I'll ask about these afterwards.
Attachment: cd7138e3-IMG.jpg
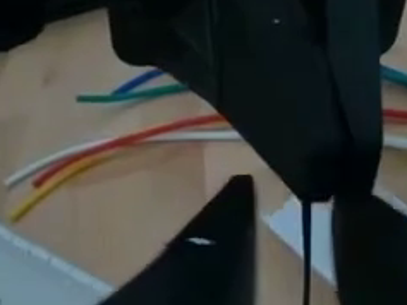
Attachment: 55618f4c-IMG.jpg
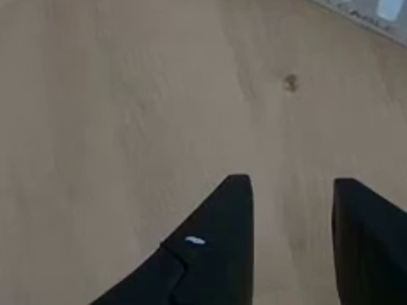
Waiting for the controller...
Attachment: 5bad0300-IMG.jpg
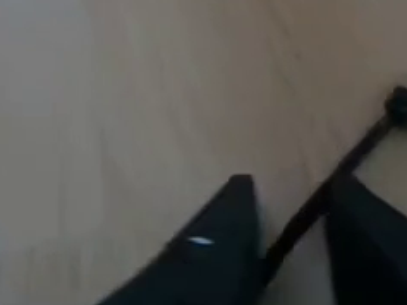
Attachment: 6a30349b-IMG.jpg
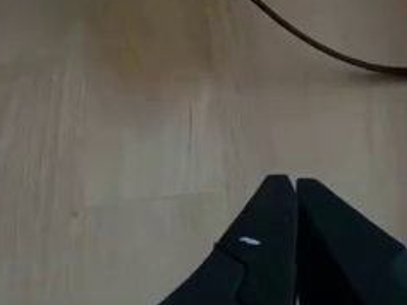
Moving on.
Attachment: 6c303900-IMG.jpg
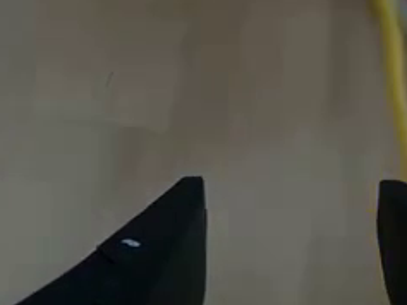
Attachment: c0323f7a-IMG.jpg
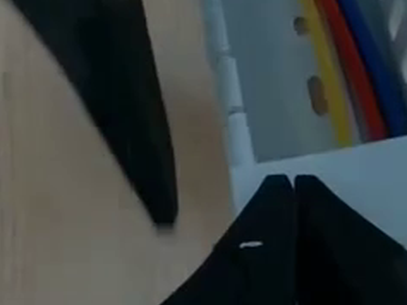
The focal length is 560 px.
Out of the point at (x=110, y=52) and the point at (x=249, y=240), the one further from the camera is the point at (x=110, y=52).
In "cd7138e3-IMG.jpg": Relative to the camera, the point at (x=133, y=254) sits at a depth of 29.6 cm.
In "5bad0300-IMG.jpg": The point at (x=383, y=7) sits 11.4 cm from the camera.
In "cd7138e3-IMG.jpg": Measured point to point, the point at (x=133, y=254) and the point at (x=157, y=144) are 7.8 cm apart.
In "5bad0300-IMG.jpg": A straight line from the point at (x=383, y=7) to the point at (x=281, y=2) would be 2.2 cm long.
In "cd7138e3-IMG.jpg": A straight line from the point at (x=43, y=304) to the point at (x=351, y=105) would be 25.1 cm long.
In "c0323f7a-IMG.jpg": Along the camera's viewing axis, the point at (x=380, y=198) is 10.6 cm out.
